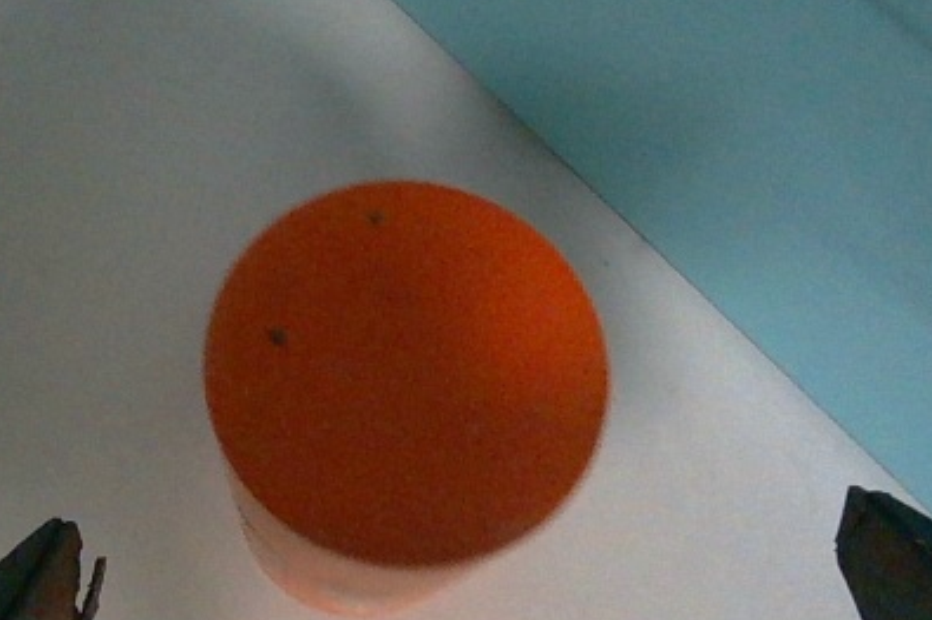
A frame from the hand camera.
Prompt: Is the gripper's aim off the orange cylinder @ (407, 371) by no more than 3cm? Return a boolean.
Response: true

